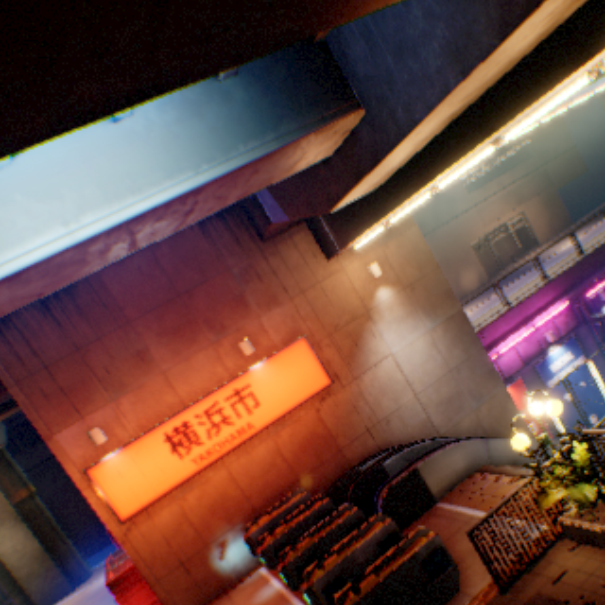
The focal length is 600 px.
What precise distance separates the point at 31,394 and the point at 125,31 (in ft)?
41.1

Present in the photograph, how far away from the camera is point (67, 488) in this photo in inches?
1485

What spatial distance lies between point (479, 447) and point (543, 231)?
4295 centimetres

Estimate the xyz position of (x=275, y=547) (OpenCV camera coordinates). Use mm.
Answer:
(-646, 5850, 13895)

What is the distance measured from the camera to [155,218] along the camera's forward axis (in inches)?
391

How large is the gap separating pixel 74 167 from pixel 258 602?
10202 mm

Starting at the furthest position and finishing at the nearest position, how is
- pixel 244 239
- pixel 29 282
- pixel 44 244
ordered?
pixel 244 239, pixel 29 282, pixel 44 244

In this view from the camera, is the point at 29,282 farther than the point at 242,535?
No

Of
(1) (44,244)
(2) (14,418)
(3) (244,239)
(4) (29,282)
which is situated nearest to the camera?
(1) (44,244)

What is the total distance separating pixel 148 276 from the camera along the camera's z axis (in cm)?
1682

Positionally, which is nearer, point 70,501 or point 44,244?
point 44,244

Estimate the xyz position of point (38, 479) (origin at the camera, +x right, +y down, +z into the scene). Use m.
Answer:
(-15.71, 10.84, 37.44)

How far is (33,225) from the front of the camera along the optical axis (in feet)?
29.1

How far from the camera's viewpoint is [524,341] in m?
24.9

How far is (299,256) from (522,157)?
138 ft

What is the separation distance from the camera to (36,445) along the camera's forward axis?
37.7 metres

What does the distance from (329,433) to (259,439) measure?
2.07 m

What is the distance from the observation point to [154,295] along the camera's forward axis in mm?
16758

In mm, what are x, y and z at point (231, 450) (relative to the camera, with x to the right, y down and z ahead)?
(-1873, 4061, 16285)

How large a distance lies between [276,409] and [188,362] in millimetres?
2698

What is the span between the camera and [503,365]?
24.4m

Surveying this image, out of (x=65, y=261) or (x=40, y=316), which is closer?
(x=65, y=261)

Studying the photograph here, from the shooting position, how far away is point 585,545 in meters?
8.49
